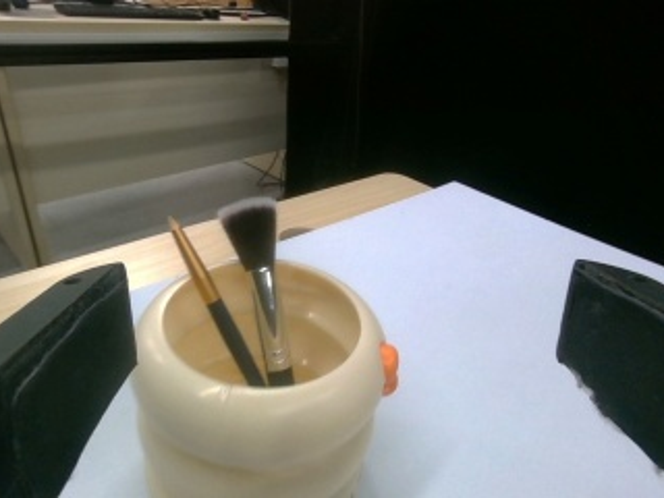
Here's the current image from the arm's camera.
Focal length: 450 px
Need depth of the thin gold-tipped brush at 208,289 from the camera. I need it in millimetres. 187 mm from the camera.
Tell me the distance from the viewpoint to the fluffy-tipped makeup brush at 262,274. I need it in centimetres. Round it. 19 cm.
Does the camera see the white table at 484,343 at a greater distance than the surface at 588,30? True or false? false
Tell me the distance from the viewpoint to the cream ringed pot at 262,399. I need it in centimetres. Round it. Around 14 cm.
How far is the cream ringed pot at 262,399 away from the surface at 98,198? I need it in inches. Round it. My estimate is 66 in.
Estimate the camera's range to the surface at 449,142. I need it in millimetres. 1201 mm from the camera.
